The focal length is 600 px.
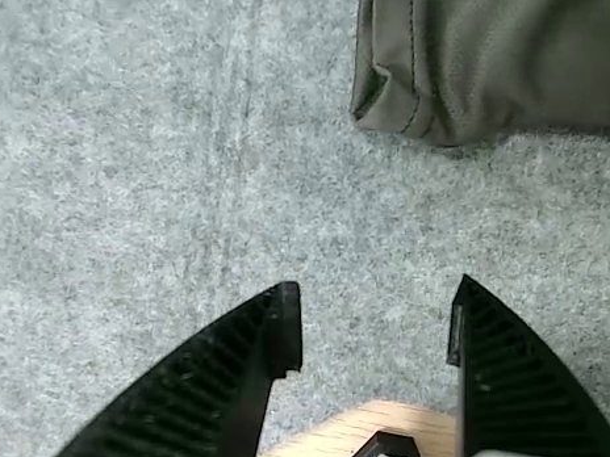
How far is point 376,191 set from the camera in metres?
0.191

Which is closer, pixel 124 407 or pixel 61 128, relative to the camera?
pixel 124 407

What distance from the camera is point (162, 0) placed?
18.3 centimetres

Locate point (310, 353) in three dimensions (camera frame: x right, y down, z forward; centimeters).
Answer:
(0.2, 4.3, 20.9)

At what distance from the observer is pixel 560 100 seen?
16.7cm

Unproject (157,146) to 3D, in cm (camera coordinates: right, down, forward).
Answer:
(-4.8, -2.7, 19.6)

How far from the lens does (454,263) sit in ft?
0.637

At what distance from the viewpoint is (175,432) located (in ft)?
0.289

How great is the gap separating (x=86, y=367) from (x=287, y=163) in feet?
0.349

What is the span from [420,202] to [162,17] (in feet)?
0.326

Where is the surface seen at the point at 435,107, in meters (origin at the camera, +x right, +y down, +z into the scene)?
(0.037, -0.035, 0.168)

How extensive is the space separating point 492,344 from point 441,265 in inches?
3.52

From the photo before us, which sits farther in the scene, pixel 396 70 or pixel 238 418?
pixel 396 70

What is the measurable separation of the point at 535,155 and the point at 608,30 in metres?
0.041

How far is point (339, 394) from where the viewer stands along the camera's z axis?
0.693ft

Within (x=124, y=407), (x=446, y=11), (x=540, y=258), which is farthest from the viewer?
(x=540, y=258)

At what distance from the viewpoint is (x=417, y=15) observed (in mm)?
160

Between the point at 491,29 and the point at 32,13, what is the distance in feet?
0.462

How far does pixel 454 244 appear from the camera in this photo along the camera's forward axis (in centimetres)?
19.3

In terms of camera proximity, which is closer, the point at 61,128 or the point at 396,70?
the point at 396,70

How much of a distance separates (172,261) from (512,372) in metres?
0.134

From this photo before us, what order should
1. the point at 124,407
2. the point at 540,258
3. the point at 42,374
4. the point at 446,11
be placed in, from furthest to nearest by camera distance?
the point at 42,374 > the point at 540,258 > the point at 446,11 > the point at 124,407

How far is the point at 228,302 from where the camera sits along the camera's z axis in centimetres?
20.8
